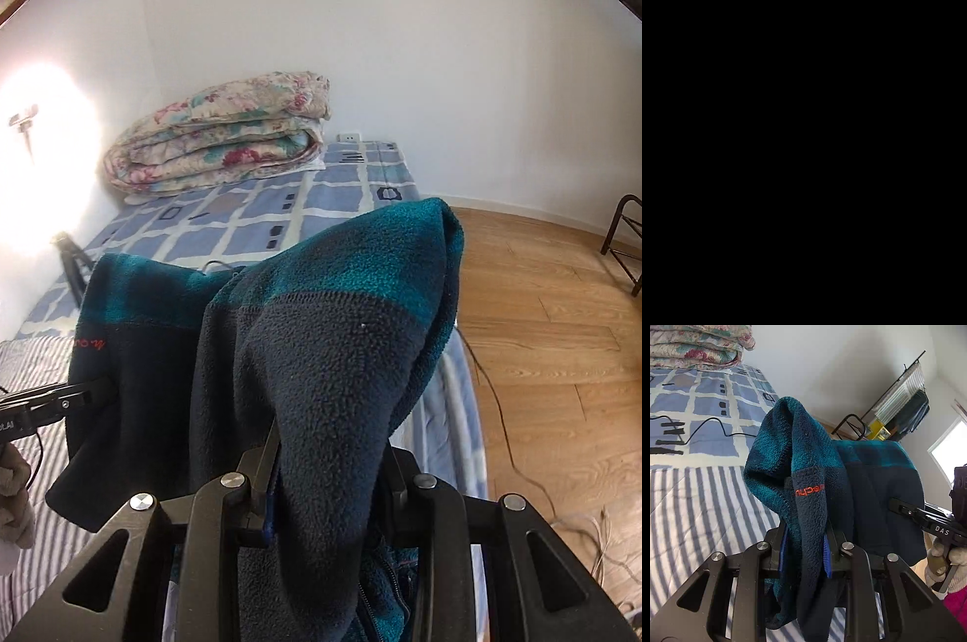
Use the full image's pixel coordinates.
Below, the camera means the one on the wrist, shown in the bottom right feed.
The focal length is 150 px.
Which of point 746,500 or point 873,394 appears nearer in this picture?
point 746,500

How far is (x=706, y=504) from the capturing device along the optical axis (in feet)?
0.634

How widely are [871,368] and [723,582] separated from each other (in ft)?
7.342

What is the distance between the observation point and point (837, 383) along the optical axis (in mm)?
1511

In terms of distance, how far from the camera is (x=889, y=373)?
1540mm

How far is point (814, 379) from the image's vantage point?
4.460 feet

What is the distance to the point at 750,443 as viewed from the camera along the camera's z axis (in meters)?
0.341

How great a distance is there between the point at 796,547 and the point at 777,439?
0.076 metres

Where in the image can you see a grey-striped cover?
(669,520)

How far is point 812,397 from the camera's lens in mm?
1578

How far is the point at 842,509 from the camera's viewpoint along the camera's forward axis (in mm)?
110

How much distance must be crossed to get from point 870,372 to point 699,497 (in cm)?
220.2

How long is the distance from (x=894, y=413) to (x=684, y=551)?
8.120ft

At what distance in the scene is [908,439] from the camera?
2.722 metres

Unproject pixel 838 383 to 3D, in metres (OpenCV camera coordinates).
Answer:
(0.371, -1.204, 1.511)

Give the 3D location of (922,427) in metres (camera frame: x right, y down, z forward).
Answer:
(2.515, -1.186, 2.438)

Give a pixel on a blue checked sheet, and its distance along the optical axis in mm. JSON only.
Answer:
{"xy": [706, 403], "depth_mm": 324}

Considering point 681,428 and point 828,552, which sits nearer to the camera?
point 828,552

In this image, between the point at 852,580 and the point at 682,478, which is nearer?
the point at 852,580
